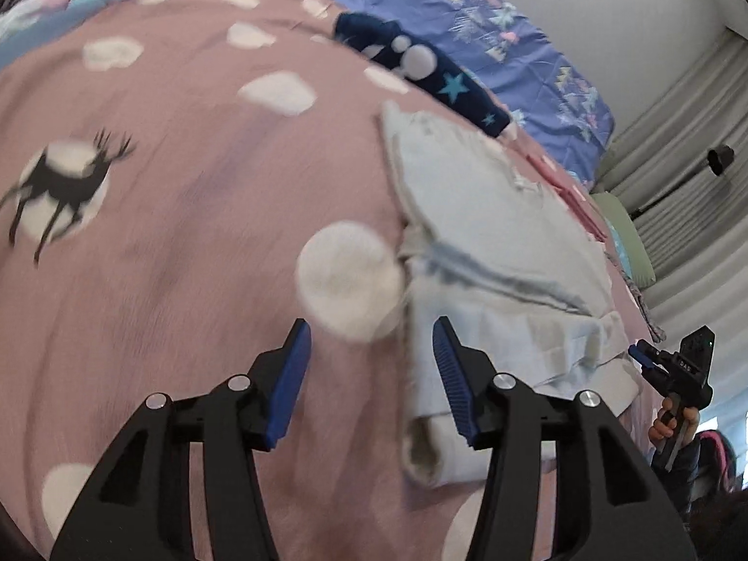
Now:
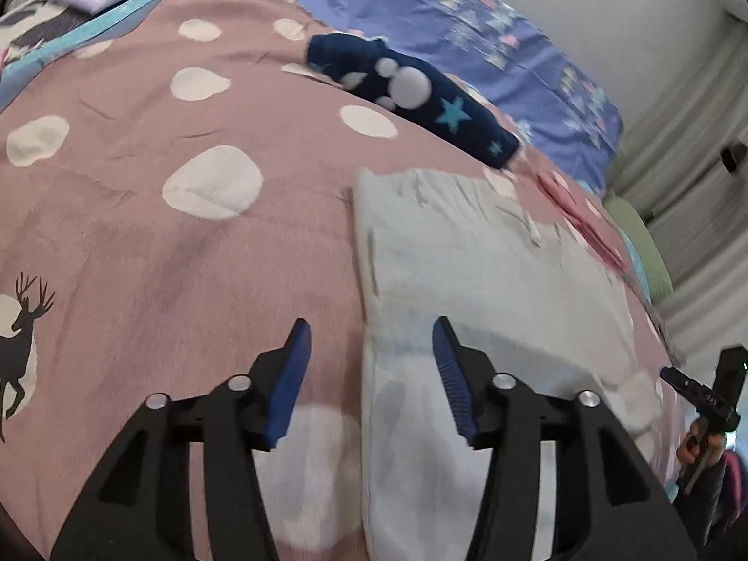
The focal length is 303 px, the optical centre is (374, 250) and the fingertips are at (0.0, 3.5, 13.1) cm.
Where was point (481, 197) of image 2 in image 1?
[474, 144]
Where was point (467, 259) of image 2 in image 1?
[465, 184]
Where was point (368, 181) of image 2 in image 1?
[392, 108]
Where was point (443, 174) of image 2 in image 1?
[444, 121]
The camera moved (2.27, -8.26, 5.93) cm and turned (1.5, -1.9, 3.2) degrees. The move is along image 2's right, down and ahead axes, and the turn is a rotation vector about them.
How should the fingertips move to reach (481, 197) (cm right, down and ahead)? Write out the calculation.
In image 1: (474, 144)
Lens distortion: too large to triangulate
Depth by eye ≈ 31.5 cm
Right of the camera ≈ 11.8 cm
Down from the camera ≈ -5.9 cm
Offset = (right, down, depth) - fingertips = (11.8, -5.9, 31.5) - (0.0, 3.5, 13.1) = (11.8, -9.4, 18.4) cm
Between the fingers? no
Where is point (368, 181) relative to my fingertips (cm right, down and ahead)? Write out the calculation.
In image 1: (392, 108)
Lens distortion: too large to triangulate
Depth by eye ≈ 21.5 cm
Right of the camera = (x - centre x) * depth / focal length = (368 - 374) * 21.5 / 303 = -0.4 cm
Down from the camera = (y - centre y) * depth / focal length = (181 - 250) * 21.5 / 303 = -4.9 cm
Offset = (right, down, depth) - fingertips = (-0.4, -4.9, 21.5) - (0.0, 3.5, 13.1) = (-0.4, -8.4, 8.4) cm
Between the fingers? no
